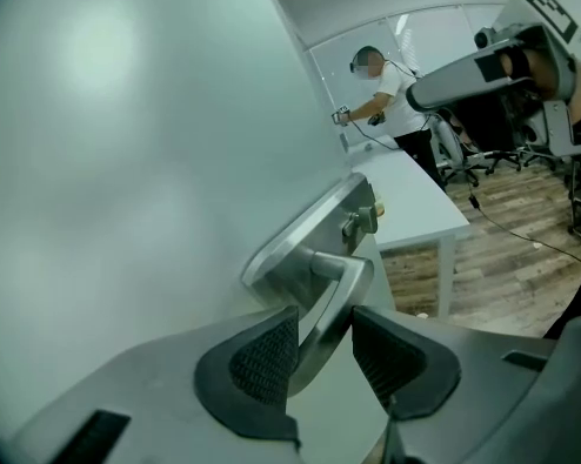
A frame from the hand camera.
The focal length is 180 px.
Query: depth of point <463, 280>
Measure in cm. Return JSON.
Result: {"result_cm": 82.9}
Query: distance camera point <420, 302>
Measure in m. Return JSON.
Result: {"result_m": 0.937}
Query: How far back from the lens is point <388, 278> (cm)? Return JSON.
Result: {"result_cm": 122.5}
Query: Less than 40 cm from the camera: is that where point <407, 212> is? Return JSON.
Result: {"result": false}
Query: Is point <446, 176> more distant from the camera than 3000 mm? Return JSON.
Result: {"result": false}
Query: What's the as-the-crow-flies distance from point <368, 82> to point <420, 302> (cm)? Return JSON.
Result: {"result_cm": 261.8}
